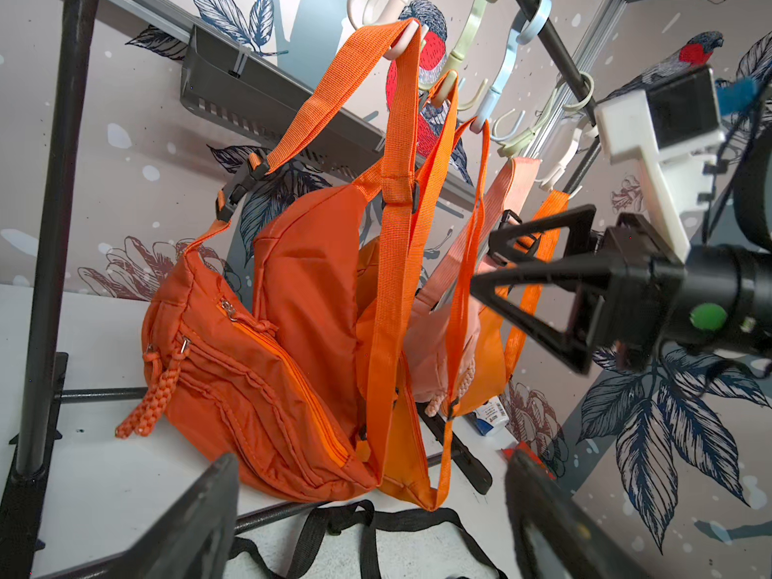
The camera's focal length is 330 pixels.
Question: Per the end effector's camera, does it need to go up or down to point at the strap at <328, 520>? Answer in a sentence.
Answer: Head down to aim at the strap at <328, 520>.

Question: How much more must the gripper move forward for its fingers to be level with the bag at <281, 383>? Tell me briefly.
Answer: 18.9 centimeters ahead.

Question: Along the gripper's pointing direction, how far is the fingertip plane from the strap at <328, 520>? Answer in a sentence.
Answer: I'd say 15.4 centimeters.

Question: Determine the left-right offset of the strap at <328, 520> from the fingertips. Tell me briefly.
Answer: 4.6 centimeters to the left.

Question: Give me the side offset to the bag at <281, 383>, measured from the fingertips. Tell me briefly.
Answer: Approximately 8.8 centimeters to the left.

